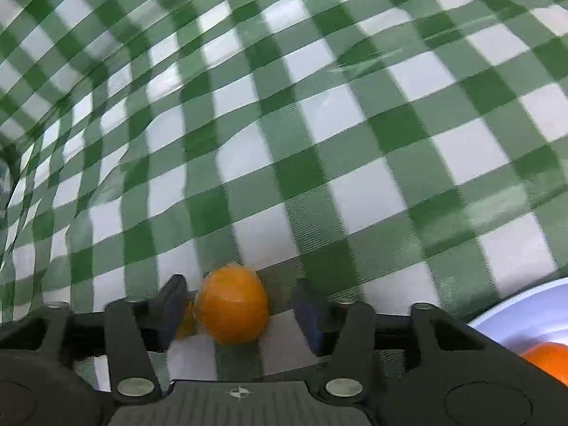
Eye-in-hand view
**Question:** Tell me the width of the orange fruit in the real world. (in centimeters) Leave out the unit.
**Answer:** 3.6

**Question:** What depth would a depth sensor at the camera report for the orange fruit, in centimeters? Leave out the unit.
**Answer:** 15.9

